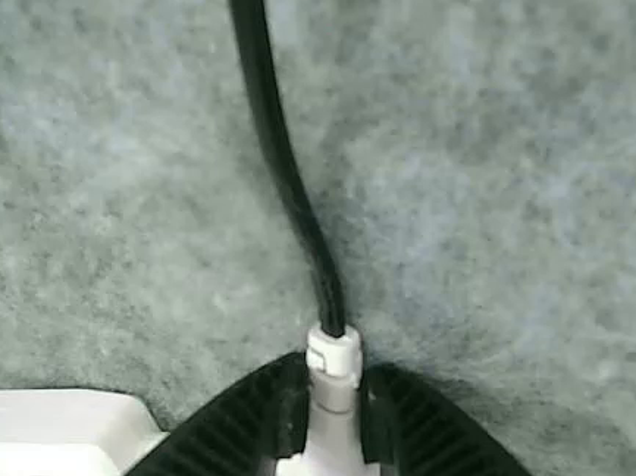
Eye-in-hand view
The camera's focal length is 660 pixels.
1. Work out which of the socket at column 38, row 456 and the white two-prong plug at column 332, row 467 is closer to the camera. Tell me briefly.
The white two-prong plug, by the look of it.
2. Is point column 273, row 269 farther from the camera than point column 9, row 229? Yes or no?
no
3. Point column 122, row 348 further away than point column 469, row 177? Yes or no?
yes
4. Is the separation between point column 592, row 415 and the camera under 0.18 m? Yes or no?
yes
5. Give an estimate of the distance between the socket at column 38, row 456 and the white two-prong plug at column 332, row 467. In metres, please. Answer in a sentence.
That's roughly 0.064 m.
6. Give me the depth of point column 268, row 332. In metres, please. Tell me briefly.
Maybe 0.114 m.
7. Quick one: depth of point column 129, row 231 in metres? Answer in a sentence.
I'd say 0.116 m.
